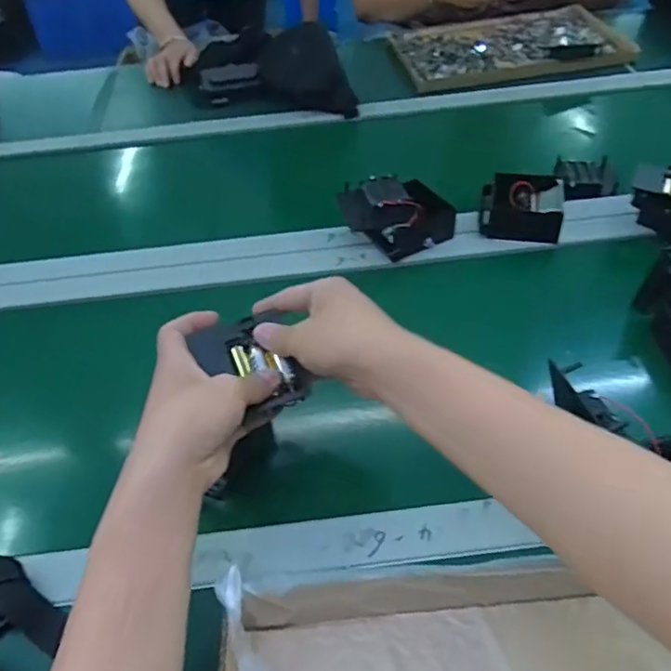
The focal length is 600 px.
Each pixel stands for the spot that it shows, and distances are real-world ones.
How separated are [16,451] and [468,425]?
159.5cm

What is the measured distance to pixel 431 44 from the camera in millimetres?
1149

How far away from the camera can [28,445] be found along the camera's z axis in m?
1.645

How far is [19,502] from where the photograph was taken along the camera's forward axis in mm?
1694

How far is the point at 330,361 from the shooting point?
0.403 metres

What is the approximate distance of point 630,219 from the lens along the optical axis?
70.6 cm

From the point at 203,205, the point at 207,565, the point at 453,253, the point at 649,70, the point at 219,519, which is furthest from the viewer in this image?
the point at 203,205

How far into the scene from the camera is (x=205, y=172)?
5.530ft

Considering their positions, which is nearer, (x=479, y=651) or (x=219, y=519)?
(x=479, y=651)

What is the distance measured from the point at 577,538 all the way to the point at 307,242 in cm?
48.6

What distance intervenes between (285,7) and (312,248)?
1.312 m

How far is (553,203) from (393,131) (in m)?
0.414

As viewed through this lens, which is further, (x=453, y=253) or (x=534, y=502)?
(x=453, y=253)

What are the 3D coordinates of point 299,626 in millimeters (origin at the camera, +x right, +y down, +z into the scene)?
(-25, 200, 410)

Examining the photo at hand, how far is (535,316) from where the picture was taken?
72.1 cm

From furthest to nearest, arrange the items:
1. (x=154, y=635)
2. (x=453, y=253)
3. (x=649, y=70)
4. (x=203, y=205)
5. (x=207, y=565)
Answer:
(x=203, y=205), (x=649, y=70), (x=453, y=253), (x=207, y=565), (x=154, y=635)

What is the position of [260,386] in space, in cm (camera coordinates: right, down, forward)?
(-5.4, 3.6, 42.9)

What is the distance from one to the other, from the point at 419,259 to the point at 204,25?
134.3 centimetres

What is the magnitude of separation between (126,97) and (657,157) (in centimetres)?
97.0

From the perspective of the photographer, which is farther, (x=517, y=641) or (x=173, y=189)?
(x=173, y=189)

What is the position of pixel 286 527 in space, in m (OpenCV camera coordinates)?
(-0.038, 0.149, 0.463)

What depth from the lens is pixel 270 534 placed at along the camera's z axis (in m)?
0.456

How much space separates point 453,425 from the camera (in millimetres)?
376
